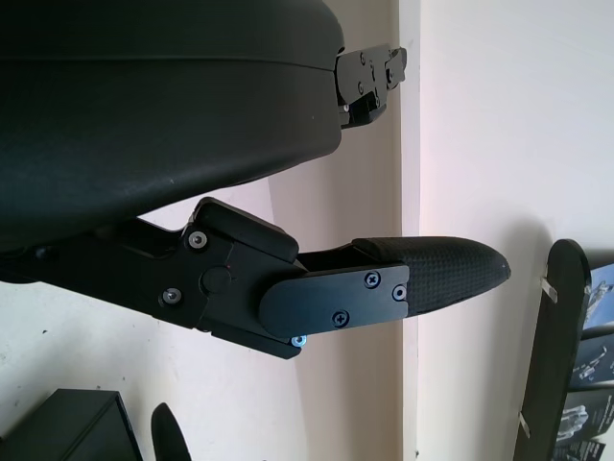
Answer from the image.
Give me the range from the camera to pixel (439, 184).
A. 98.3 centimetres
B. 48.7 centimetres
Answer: B. 48.7 centimetres
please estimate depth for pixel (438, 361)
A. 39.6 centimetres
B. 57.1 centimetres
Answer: B. 57.1 centimetres
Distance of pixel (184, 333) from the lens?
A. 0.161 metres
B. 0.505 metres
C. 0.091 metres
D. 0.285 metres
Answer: D. 0.285 metres
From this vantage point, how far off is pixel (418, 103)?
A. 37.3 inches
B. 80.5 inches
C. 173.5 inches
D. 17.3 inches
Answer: D. 17.3 inches
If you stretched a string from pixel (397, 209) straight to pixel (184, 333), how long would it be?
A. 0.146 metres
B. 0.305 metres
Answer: B. 0.305 metres
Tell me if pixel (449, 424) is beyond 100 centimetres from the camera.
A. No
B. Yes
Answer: A. No
